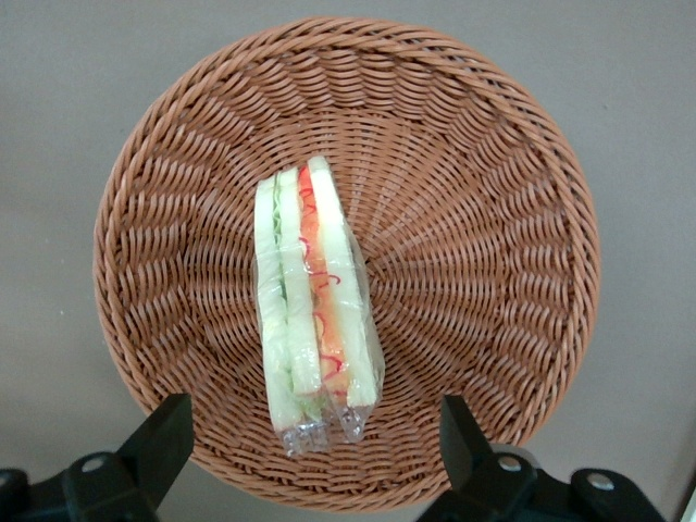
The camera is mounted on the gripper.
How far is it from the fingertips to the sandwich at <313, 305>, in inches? About 1.9 in.
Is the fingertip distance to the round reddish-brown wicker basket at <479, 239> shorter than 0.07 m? no
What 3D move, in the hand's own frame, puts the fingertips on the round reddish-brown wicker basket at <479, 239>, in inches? 3.8 in right, 2.0 in up, 4.8 in forward.
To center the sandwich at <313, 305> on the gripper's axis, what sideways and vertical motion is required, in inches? 0.2 in left, 1.1 in up.
